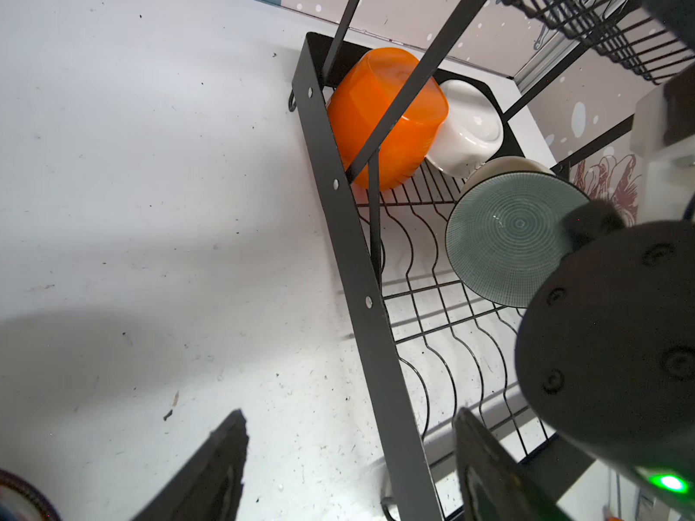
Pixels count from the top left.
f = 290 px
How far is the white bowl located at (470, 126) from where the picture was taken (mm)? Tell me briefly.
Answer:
Maybe 331 mm.
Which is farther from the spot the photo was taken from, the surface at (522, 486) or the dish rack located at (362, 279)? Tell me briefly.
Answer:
I'd go with the dish rack located at (362, 279).
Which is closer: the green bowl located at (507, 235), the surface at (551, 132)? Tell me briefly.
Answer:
It looks like the green bowl located at (507, 235) is nearer.
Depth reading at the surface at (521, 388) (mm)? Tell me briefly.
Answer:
About 91 mm.
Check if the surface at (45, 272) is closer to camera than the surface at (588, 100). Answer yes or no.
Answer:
yes
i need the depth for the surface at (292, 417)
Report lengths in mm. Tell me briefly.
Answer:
About 223 mm from the camera.
